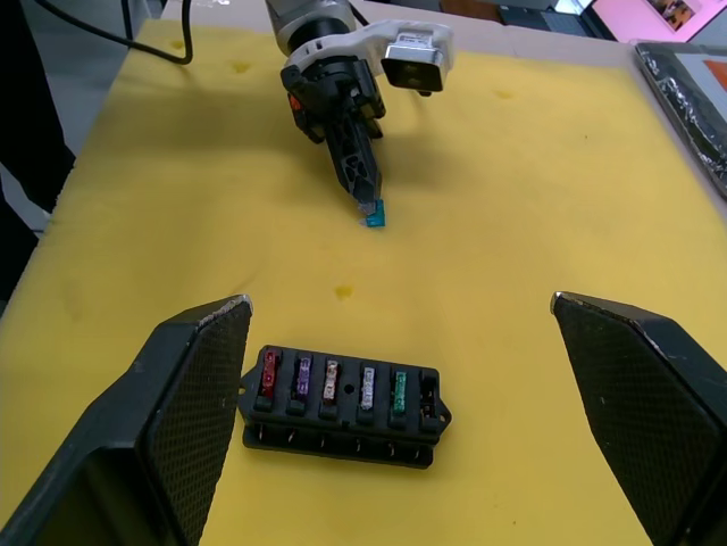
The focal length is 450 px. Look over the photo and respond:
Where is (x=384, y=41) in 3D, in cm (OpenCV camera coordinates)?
(1.4, -15.4, 29.8)

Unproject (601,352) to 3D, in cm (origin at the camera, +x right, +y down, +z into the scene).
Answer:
(4.5, 1.5, 8.4)

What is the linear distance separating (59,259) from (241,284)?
106 millimetres

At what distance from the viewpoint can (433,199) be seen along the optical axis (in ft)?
1.084

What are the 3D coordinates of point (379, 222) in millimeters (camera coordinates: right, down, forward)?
(11, -34, 305)

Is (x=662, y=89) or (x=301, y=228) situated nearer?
(x=301, y=228)

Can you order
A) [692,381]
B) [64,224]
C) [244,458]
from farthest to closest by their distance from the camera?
[64,224]
[244,458]
[692,381]

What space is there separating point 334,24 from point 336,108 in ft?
0.213

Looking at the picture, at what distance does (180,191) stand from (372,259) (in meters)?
0.136

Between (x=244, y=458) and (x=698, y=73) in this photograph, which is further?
(x=698, y=73)

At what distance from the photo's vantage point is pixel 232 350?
9.0 cm

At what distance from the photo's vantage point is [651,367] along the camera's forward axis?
6.9cm

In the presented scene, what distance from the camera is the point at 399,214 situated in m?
0.316

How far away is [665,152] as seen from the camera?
1.414ft

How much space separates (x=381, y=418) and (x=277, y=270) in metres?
0.114

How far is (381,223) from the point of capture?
305 millimetres

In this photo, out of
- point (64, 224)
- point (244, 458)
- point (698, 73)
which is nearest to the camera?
point (244, 458)

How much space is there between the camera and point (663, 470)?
0.221ft

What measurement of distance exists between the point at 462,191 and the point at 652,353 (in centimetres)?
28.4

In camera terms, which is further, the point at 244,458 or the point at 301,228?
the point at 301,228

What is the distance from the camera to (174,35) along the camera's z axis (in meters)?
0.398

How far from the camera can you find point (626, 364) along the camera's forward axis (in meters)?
0.076
